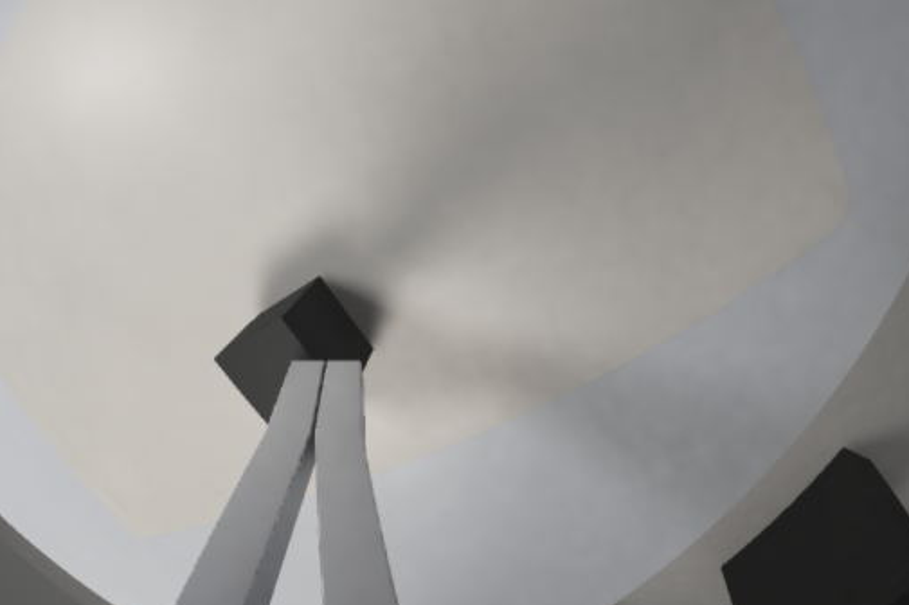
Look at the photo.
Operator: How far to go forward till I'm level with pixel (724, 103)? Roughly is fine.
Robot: 3 cm
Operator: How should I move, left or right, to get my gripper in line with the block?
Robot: left
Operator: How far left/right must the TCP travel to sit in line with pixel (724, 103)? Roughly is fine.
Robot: right 11 cm
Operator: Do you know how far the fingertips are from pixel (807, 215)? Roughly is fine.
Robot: 16 cm
